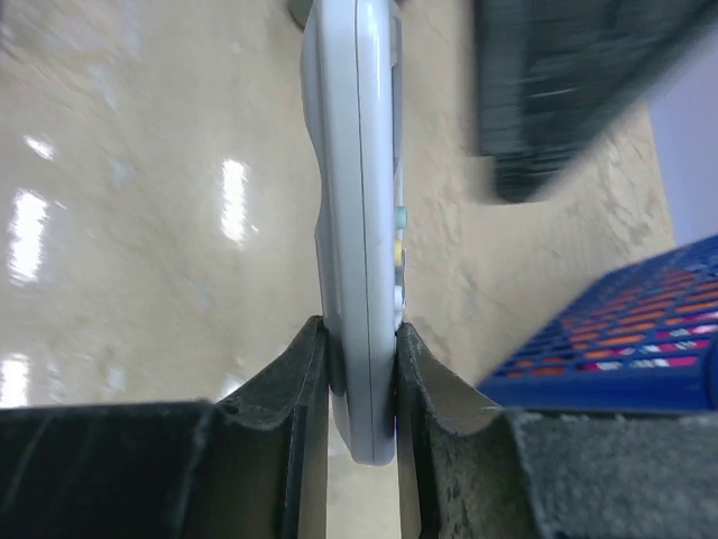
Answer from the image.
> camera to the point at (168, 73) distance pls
30.9 cm.
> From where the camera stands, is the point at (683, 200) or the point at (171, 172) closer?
The point at (171, 172).
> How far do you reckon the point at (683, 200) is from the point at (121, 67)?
65.5 cm.
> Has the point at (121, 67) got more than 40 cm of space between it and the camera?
No.
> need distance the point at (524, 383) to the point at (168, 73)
33.5 cm.
